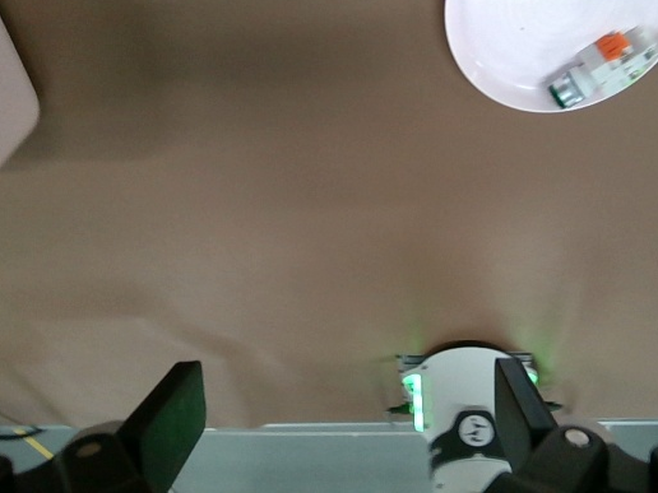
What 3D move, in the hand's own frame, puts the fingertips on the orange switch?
Right 0.195 meters / up 0.147 meters / forward 0.239 meters.
